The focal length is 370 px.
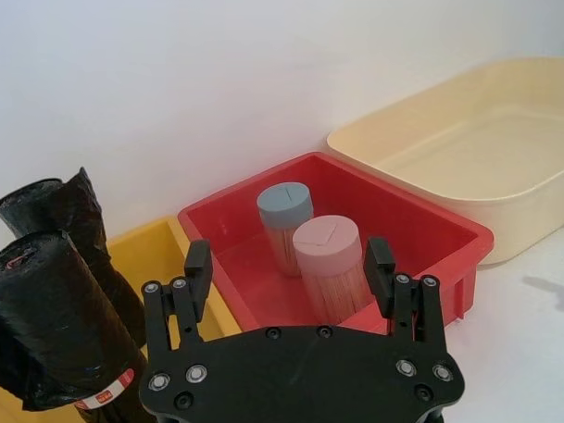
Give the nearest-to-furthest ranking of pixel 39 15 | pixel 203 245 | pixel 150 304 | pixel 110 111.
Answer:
1. pixel 150 304
2. pixel 203 245
3. pixel 39 15
4. pixel 110 111

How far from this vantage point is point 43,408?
0.180m

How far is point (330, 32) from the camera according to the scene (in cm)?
43.3

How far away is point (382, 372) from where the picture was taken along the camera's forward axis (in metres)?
0.107

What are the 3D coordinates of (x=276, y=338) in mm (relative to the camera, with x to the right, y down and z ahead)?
(-2, 41, 118)

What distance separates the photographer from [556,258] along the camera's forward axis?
0.335 m

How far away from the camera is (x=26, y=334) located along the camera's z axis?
0.538 feet

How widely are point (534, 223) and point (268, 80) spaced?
0.305m

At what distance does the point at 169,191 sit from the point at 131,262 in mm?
86

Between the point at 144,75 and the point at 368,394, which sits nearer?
the point at 368,394

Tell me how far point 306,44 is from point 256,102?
0.089 metres

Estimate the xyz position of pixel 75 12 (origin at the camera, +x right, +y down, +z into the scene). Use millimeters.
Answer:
(-178, -172, 312)

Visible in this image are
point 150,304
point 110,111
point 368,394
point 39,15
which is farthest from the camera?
point 110,111

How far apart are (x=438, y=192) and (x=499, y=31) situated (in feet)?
1.031

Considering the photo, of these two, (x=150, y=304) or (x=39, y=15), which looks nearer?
(x=150, y=304)

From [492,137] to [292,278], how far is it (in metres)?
0.385

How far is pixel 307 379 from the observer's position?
0.348 ft

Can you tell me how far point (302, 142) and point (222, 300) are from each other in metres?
0.257

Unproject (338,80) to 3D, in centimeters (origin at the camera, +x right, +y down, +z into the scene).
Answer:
(7.1, -16.5, 46.0)

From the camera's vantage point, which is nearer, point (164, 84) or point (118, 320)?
point (118, 320)

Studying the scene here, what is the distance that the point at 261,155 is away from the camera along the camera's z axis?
0.447 meters

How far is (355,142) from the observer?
0.492 meters

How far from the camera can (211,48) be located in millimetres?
377
